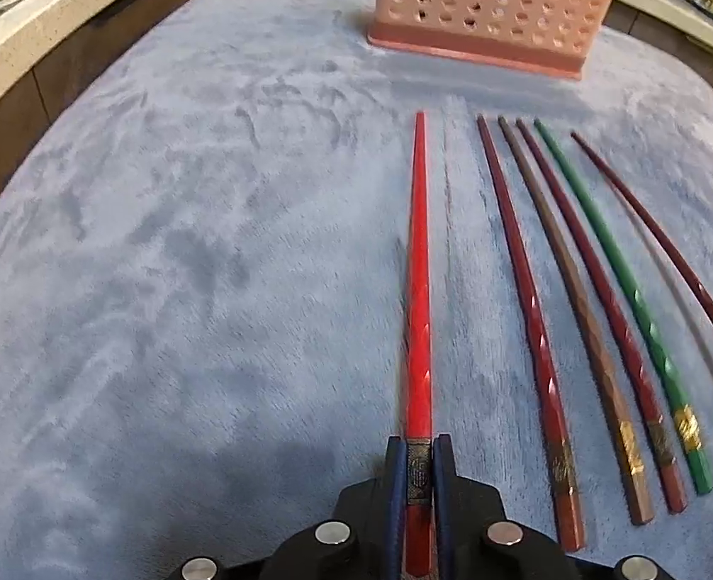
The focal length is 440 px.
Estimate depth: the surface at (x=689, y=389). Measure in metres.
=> Close to 0.148 metres.
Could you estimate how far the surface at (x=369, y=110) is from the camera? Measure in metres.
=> Depth: 0.245 metres.
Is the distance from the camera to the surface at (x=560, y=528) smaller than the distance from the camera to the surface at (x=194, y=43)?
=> yes
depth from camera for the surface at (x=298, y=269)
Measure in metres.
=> 0.175 metres or so.
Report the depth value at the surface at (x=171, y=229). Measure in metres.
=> It's roughly 0.185 metres from the lens.
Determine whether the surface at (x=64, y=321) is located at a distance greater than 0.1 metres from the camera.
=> yes
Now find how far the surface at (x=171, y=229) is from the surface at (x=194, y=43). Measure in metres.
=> The distance is about 0.226 metres.
